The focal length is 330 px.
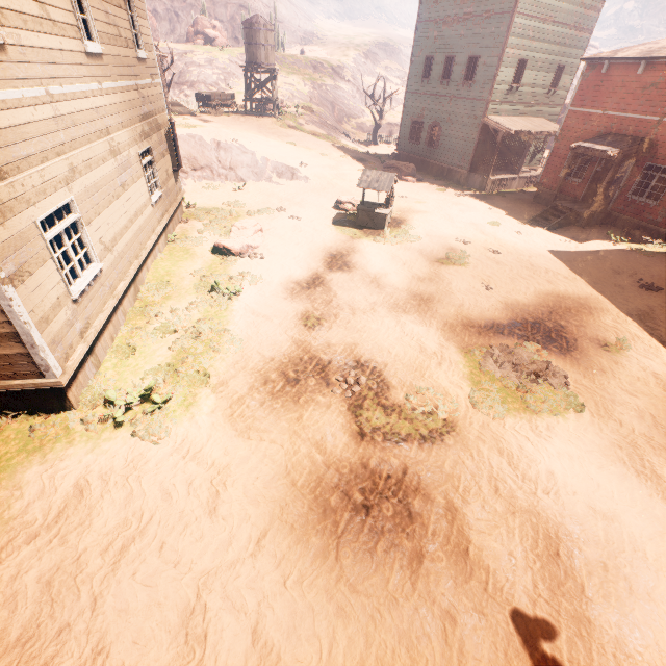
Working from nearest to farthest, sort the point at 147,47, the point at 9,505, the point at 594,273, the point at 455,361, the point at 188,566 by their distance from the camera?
1. the point at 188,566
2. the point at 9,505
3. the point at 455,361
4. the point at 147,47
5. the point at 594,273

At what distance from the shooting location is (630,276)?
515 inches

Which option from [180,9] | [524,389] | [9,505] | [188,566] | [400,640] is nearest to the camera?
[400,640]

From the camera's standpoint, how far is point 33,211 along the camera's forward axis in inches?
217

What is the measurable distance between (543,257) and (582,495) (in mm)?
11183

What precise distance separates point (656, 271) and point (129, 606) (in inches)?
740

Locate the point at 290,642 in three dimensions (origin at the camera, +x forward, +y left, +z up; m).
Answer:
(4.12, 0.52, -3.83)

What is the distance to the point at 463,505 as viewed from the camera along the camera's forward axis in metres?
5.61

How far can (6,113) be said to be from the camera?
5055mm

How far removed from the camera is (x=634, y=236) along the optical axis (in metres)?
15.5

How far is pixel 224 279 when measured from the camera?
1105 centimetres

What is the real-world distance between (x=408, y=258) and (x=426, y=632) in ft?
37.3

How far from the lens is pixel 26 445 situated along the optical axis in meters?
5.92

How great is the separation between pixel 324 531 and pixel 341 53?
7430 centimetres

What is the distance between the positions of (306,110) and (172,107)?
50.5ft

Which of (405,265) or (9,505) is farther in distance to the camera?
(405,265)

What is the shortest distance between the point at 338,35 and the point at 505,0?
6198 cm

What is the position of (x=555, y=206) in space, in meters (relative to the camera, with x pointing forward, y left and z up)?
(17.69, -11.80, 6.72)

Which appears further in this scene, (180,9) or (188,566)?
(180,9)

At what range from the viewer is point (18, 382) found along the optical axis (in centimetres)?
575

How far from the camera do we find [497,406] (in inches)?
285

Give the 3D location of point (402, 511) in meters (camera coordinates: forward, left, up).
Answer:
(5.46, -1.14, -2.93)
